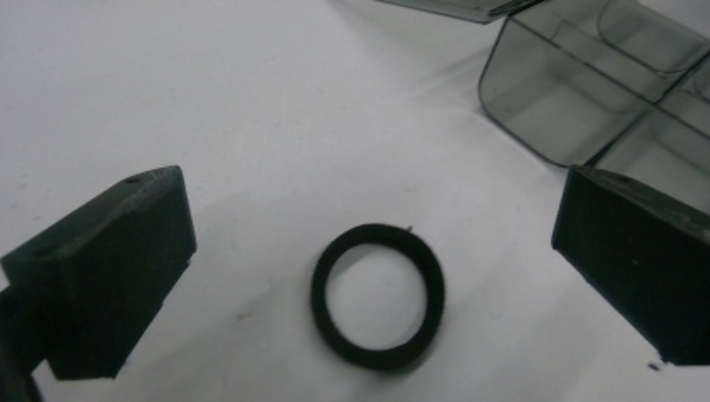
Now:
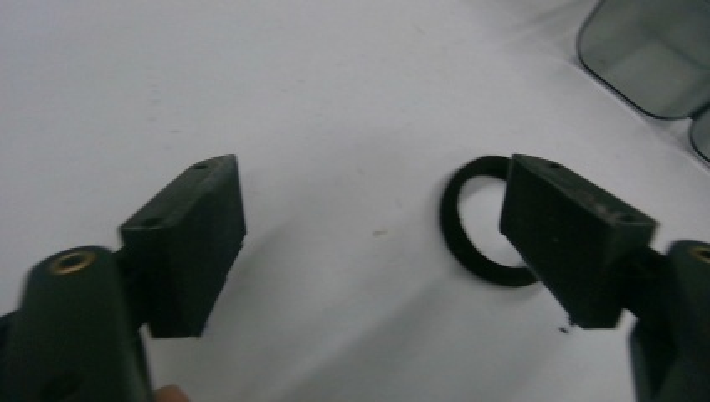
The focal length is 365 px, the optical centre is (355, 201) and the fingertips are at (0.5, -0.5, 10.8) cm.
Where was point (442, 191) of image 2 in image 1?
[315, 266]
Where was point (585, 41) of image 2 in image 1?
[485, 90]
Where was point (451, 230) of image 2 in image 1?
[318, 311]
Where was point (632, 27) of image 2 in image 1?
[540, 74]
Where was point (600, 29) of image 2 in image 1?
[501, 78]
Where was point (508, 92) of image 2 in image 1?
[405, 150]
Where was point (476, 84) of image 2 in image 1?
[372, 143]
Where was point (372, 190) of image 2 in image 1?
[242, 268]
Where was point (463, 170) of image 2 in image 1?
[340, 240]
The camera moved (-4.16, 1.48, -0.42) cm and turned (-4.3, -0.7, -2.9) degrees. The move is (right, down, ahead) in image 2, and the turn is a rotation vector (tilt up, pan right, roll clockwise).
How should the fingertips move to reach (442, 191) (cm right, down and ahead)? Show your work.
Match in image 1: (315, 266)
Lens distortion: small
With the camera's turn undone = (315, 266) rotated by (4.3, 0.7, 2.9) degrees = (317, 236)
Disparity in x = 317 - 442 = -125 px
Pixels from centre = 317 - 355 = -38 px
Depth = (focal length * move right - pixels from centre * move ahead) / disparity = (365 * (-4.16) - (-38) * (-0.42)) / (-125) = (-1518.4 - 15.96) / (-125) = -1534.36 / (-125) = 12.3 cm
Right of the camera = (x - centre x) * depth / focal length = (442 - 355) * 12.3 / 365 = 2.9 cm
Down from the camera = (y - centre y) * depth / focal length = (191 - 201) * 12.3 / 365 = -0.3 cm
From the fingertips = (right, down, depth) - fingertips = (2.9, -0.3, 12.3) - (0.5, -0.5, 10.8) = (2.4, 0.2, 1.5) cm
Between the fingers? maybe
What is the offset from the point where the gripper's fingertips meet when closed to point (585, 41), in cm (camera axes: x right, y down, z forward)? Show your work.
Match in image 1: (485, 90)
Lens distortion: small
With the camera's turn undone = (485, 90) rotated by (4.3, 0.7, 2.9) degrees = (500, 66)
Disparity in x = 500 - 585 = -85 px
Pixels from centre = 500 - 355 = 145 px
Depth = (focal length * move right - pixels from centre * move ahead) / disparity = (365 * (-4.16) - 145 * (-0.42)) / (-85) = (-1518.4 - (-60.9)) / (-85) = -1457.5 / (-85) = 17.1 cm
Right of the camera ~ 10.9 cm
Down from the camera ~ -7.7 cm
From the fingertips = (right, down, depth) - fingertips = (10.9, -7.7, 17.1) - (0.5, -0.5, 10.8) = (10.4, -7.2, 6.3) cm
Between the fingers? no
